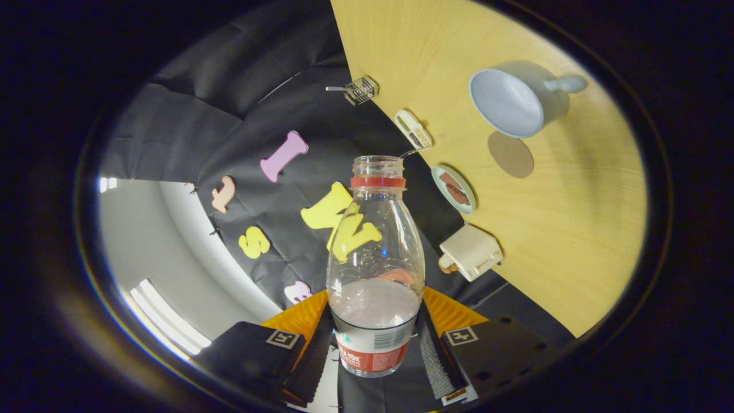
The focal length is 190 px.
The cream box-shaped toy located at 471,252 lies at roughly fifty-one centimetres from the camera.
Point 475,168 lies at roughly forty-one centimetres from the camera.
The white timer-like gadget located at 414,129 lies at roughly fifty-one centimetres from the camera.
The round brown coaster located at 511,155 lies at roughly twenty-four centimetres from the camera.
